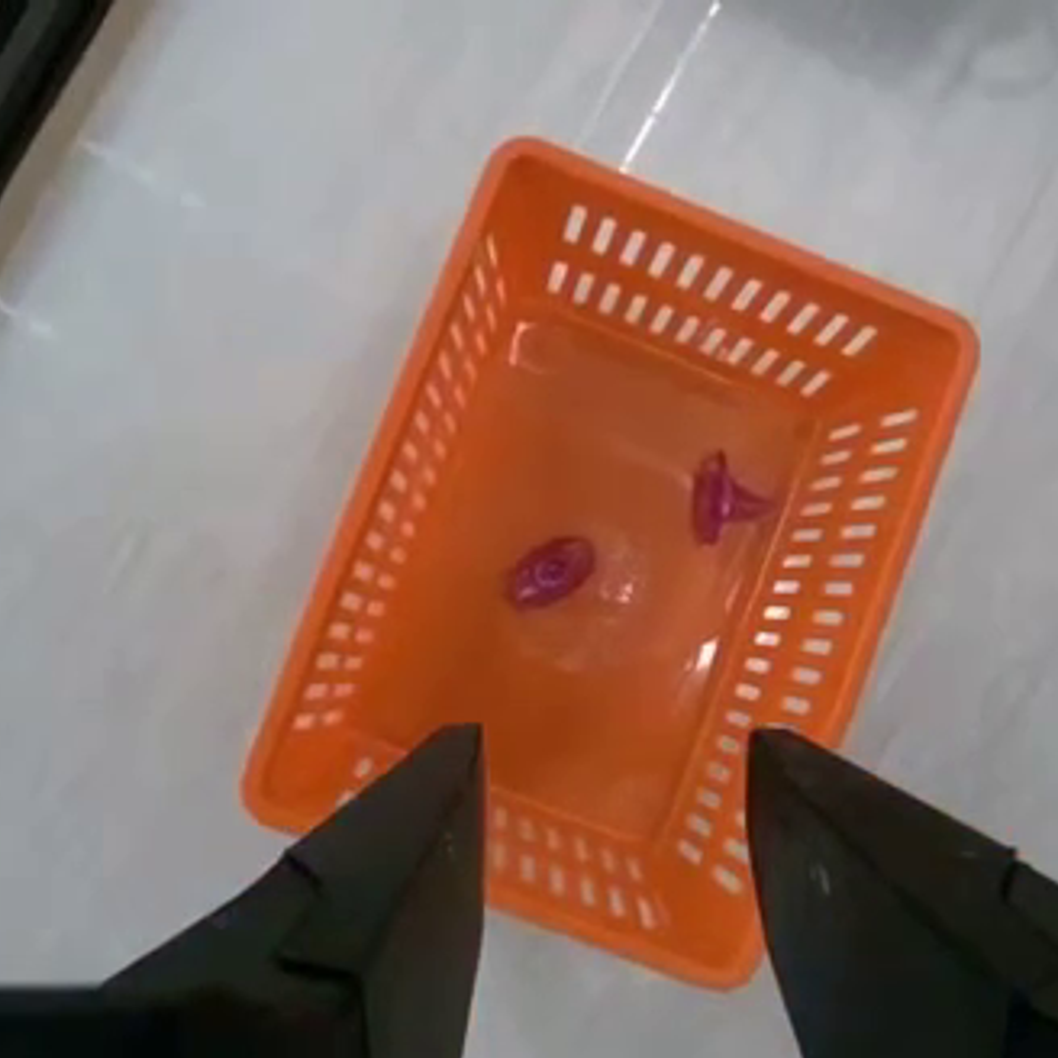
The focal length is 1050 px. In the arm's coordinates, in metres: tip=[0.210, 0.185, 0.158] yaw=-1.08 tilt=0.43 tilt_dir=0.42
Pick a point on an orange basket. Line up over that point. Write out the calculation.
Orange basket: at (611, 614)
Where the gripper would land: (548, 713)
Error right in the image ≈ 0.016 m
Error up in the image ≈ 0.026 m
Image right, in the arm's axes = (cos(yaw), sin(yaw)) = (cos(-1.08), sin(-1.08)) = (0.471, -0.882)
Image up, in the arm's axes = (-sin(yaw), cos(yaw)) = (0.882, 0.471)
Move = error right · image right + error up · image up = 0.016 · (0.471, -0.882) + 0.026 · (0.882, 0.471) = (0.030, -0.002) m
New position = tip + move = (0.210, 0.185) + (0.030, -0.002) = (0.240, 0.183) m
Distance to move = √(0.030² + (-0.002)²) = 0.030 m
Already lined up (within 0.02 m)? 0.030 ≥ 0.02, so no
